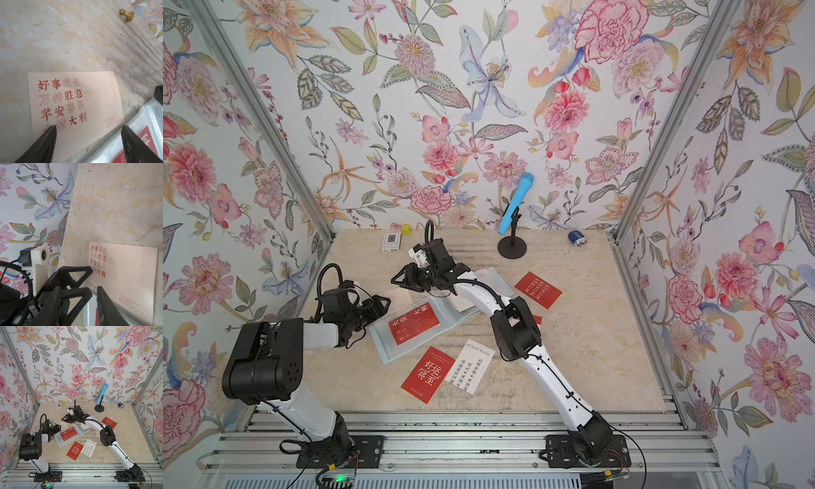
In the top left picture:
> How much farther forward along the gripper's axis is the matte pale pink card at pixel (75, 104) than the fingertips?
31 mm
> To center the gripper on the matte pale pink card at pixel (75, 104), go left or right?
left
